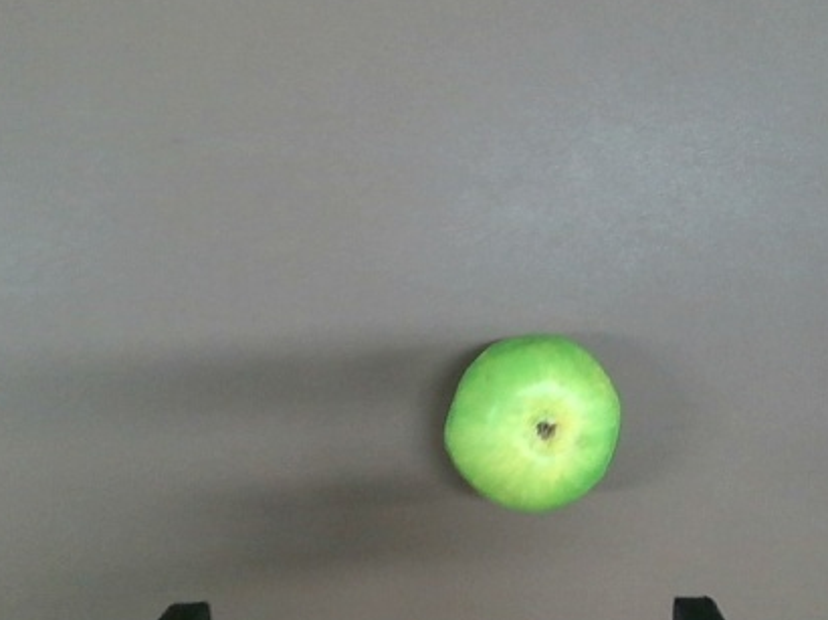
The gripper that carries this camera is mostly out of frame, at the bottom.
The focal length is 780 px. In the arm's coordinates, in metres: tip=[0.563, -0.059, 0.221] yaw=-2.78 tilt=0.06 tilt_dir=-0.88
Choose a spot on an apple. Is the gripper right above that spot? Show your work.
Apple: pixel (534, 423)
Spot straight below the gripper: (474, 441)
Gap right in the image ≈ 0.026 m
Gap up in the image ≈ 0.009 m
Image right, in the arm's axes = (cos(yaw), sin(yaw)) = (cos(-2.78), sin(-2.78)) = (-0.935, -0.354)
Image up, in the arm's axes = (-sin(yaw), cos(yaw)) = (0.354, -0.935)
Move = gap right × image right + gap up × image up = 0.026 × (-0.935, -0.354) + 0.009 × (0.354, -0.935) = (-0.021, -0.018) m
Target = tip + move = (0.563, -0.059) + (-0.021, -0.018) = (0.542, -0.077) m
Distance to move = √((-0.021)² + (-0.018)²) = 0.028 m
Lined up (within 0.02 m)? 0.028 ≥ 0.02, so no
